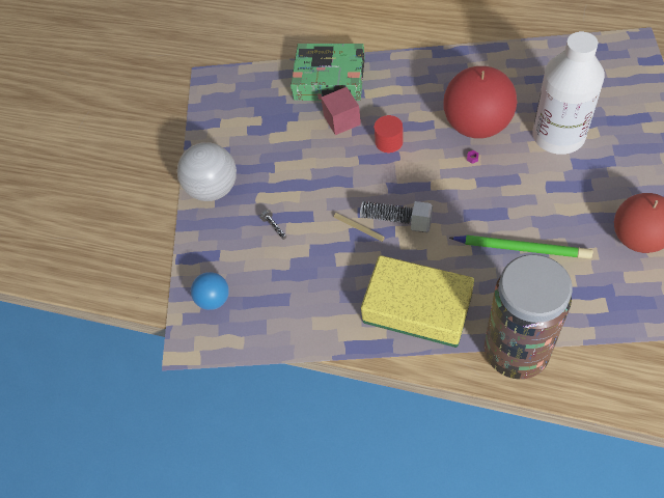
From the camera, how far is the jar at x=527, y=315 in cm? Answer: ~61.2 cm.
Am I right that point x=283, y=32 is closer to the camera than the ball at x=206, y=171, or not? Return a boolean. Answer: False
Is the bolt at x=399, y=214 in front of point x=532, y=301, as seen from the camera? Return a boolean. Answer: False
What's the range from the camera to point x=309, y=66 in cm? Answer: ~93.1 cm.
what is distance of point x=550, y=129 to the camera
In cm, please. Answer: ~83.3 cm.
Which would the camera see as farther away: point x=502, y=279 or point x=283, y=221? Answer: Point x=283, y=221.
